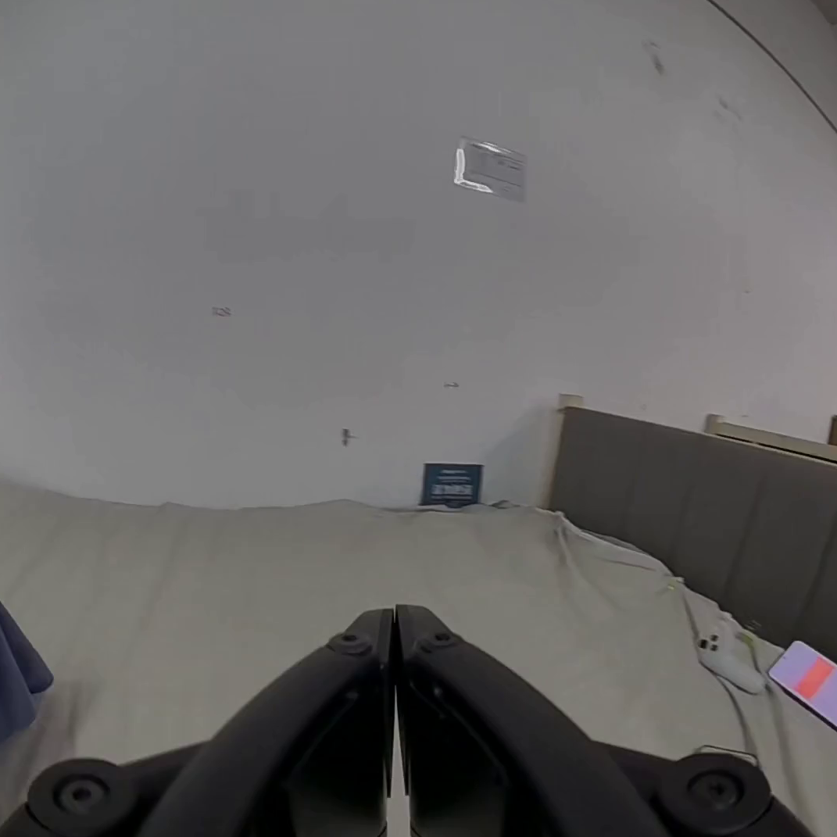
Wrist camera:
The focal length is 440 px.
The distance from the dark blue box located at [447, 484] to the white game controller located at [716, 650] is 0.830 metres.
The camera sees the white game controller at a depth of 0.467 metres.
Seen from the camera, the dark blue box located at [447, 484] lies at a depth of 1.220 metres.
